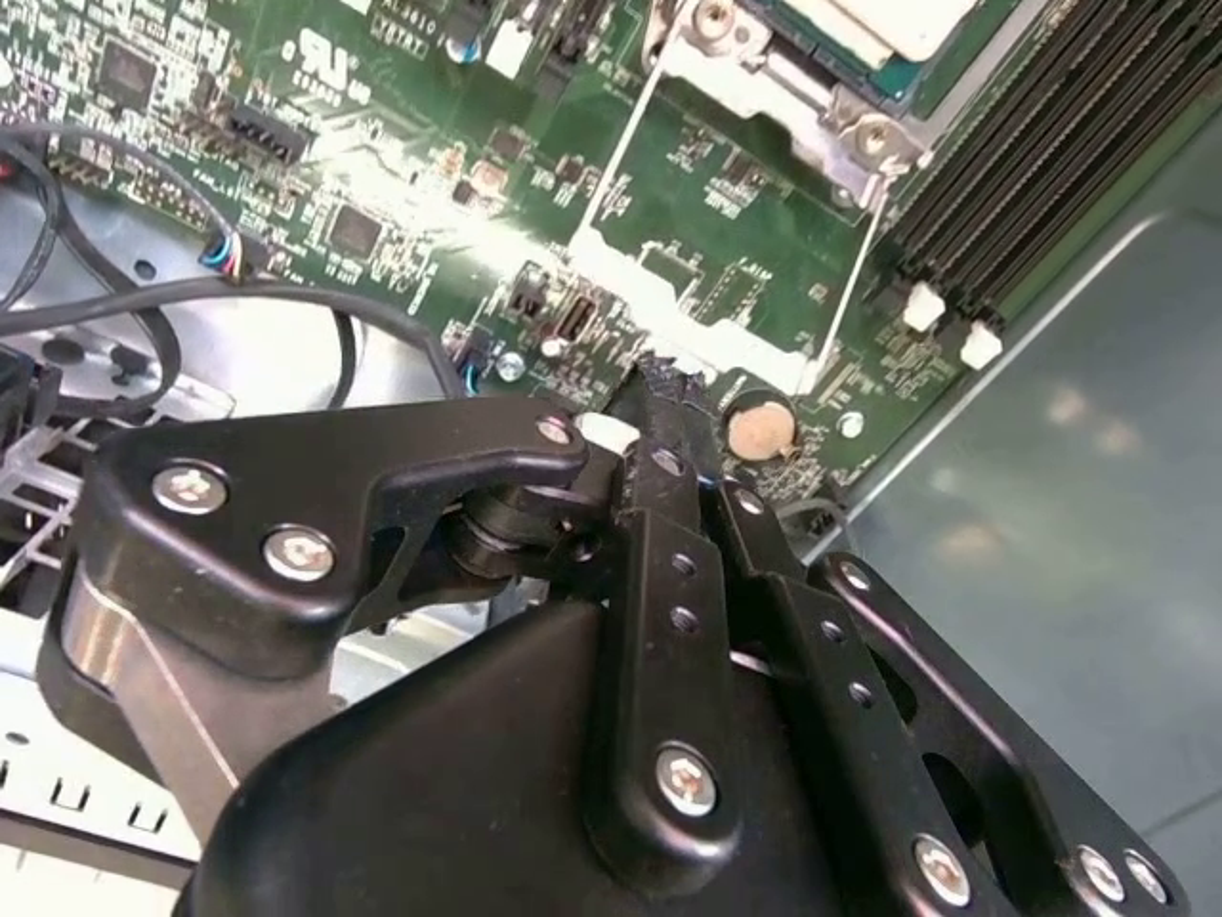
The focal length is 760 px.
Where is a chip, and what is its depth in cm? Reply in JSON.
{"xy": [125, 81], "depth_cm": 17.2}
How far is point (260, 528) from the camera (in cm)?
7.0
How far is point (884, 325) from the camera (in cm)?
20.7
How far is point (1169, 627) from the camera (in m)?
0.137
